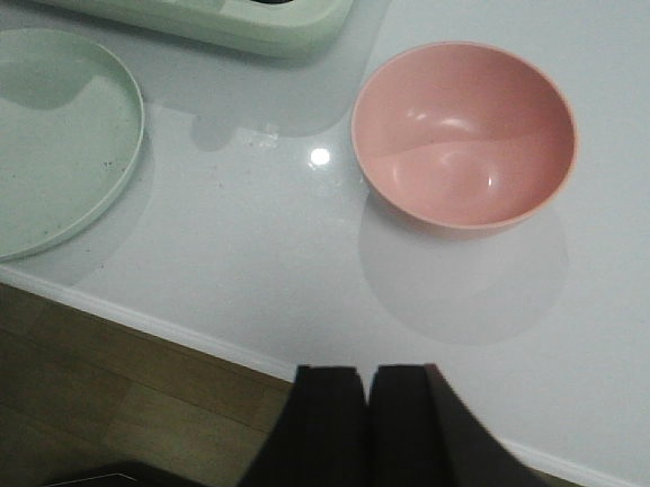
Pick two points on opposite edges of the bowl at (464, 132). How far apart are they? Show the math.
True size ≈ 13.3 cm
Edge pixels: (352, 129), (575, 142)
Size in the image = √((575 − 352)² + (142 − 129)²) = 223 px
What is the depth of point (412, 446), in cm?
8.7
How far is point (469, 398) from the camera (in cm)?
32.7
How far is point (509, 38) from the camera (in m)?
0.437
